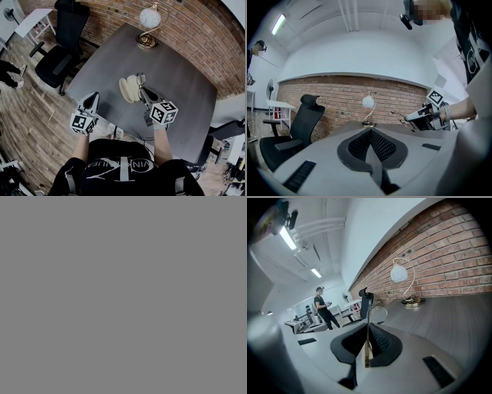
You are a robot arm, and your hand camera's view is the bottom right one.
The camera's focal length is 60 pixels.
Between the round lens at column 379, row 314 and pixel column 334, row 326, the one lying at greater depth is pixel column 334, row 326.
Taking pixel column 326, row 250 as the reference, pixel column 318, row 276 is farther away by 1.1 m.
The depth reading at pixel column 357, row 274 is 1.4 m.
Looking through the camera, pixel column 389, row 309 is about 0.6 m away.
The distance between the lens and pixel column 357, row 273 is 1.3 m.
